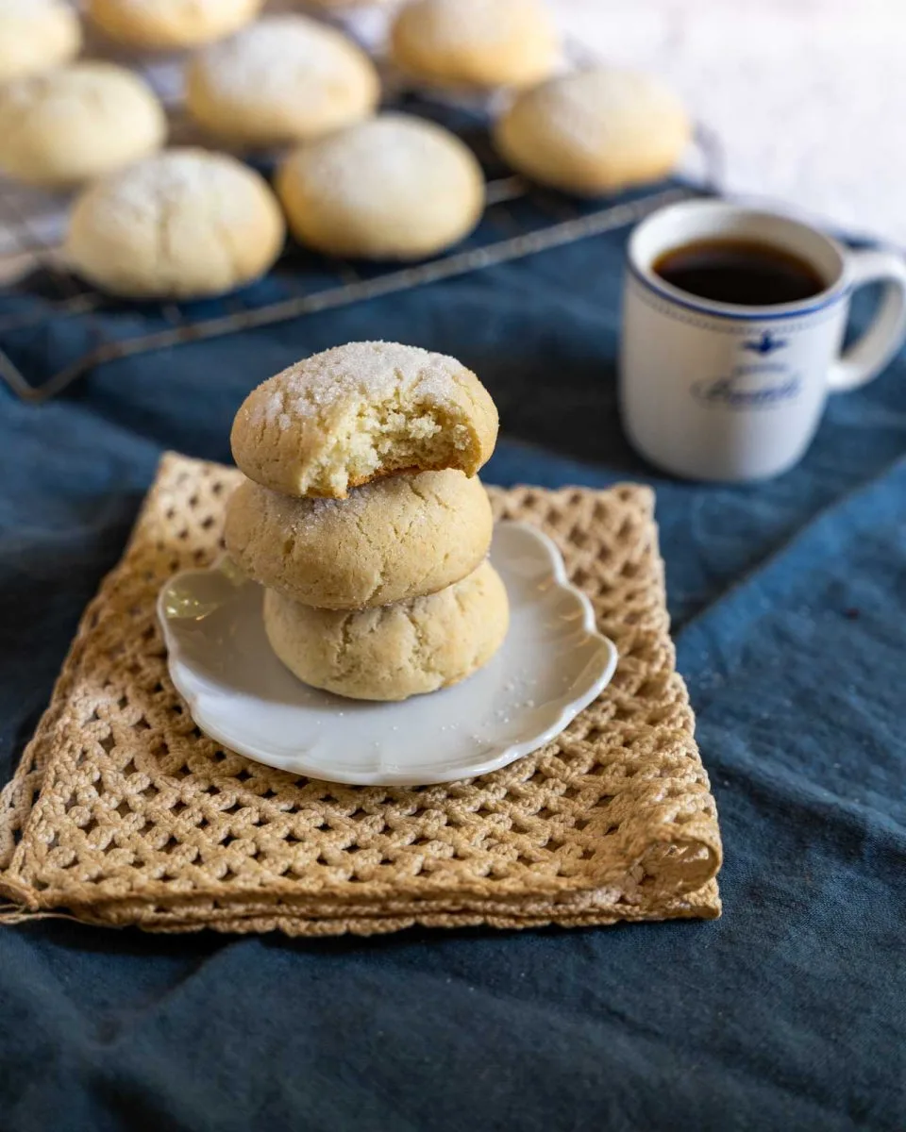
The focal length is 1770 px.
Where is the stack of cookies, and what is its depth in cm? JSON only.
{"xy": [372, 519], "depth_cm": 42.1}
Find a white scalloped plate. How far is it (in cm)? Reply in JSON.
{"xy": [412, 725], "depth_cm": 43.9}
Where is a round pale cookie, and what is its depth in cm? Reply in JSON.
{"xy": [363, 419], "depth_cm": 40.7}
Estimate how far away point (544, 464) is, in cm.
58.3
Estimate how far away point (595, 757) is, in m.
0.43
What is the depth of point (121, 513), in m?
0.54
